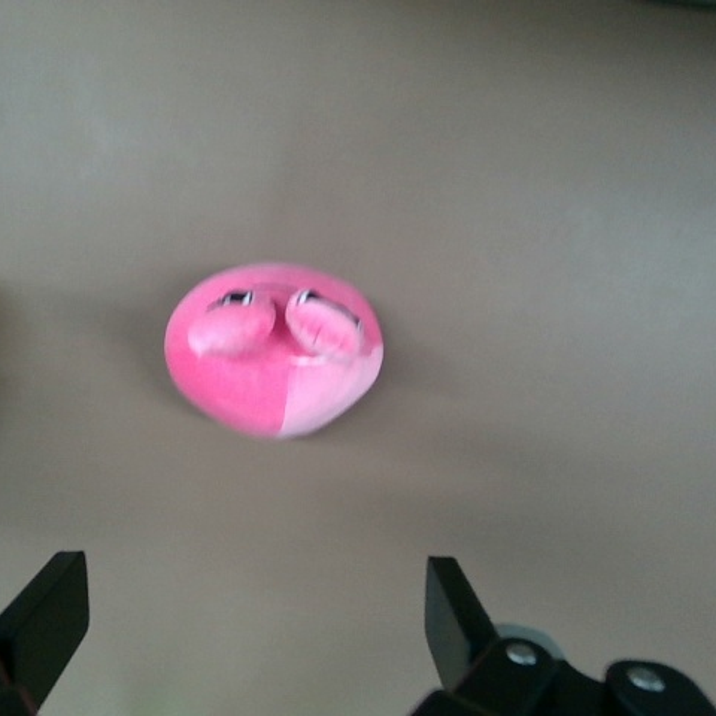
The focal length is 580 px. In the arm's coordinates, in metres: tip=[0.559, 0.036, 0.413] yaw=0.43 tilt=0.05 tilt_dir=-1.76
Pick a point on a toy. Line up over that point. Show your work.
Toy: at (275, 367)
Where the gripper would land: (292, 386)
Gap right in the image ≈ -0.012 m
Gap up in the image ≈ 0.015 m
Image right, in the arm's axes = (cos(yaw), sin(yaw)) = (cos(0.43), sin(0.43)) = (0.909, 0.417)
Image up, in the arm's axes = (-sin(yaw), cos(yaw)) = (-0.417, 0.909)
Move = gap right × image right + gap up × image up = -0.012 × (0.909, 0.417) + 0.015 × (-0.417, 0.909) = (-0.017, 0.009) m
Goal = tip + move = (0.559, 0.036) + (-0.017, 0.009) = (0.542, 0.045) m
Length of the move = √((-0.017)² + 0.009²) = 0.019 m
Lined up already (within 0.02 m)? 0.019 < 0.02, so yes
